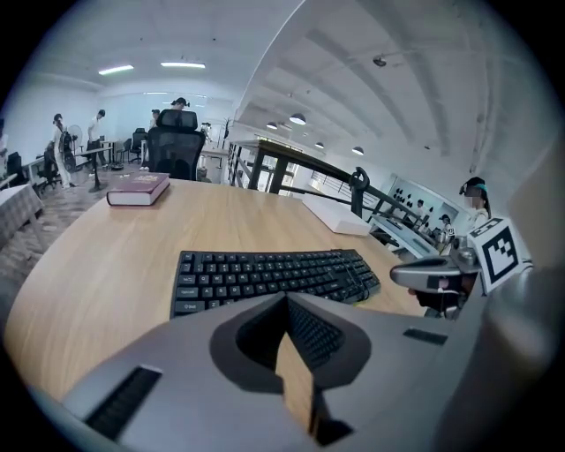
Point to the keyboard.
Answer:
(274, 275)

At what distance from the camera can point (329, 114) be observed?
13.574ft

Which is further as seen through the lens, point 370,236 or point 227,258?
point 370,236

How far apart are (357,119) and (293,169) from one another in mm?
4672

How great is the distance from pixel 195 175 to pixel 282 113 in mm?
6350

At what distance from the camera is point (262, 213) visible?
472mm

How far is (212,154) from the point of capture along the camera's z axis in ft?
5.860

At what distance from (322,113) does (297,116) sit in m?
2.122

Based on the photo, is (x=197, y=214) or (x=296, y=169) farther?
(x=296, y=169)

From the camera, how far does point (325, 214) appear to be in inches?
22.19

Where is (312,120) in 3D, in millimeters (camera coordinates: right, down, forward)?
(1426, -4860, 5032)

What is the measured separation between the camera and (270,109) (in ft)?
16.119

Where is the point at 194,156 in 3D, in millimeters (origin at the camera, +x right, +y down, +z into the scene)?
(-781, -635, 993)

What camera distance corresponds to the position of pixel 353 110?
3.356 metres

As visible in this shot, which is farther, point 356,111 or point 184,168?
point 356,111

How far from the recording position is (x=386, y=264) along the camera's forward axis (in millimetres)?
420

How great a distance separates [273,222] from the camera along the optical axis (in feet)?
1.451

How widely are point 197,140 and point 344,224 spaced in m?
1.338
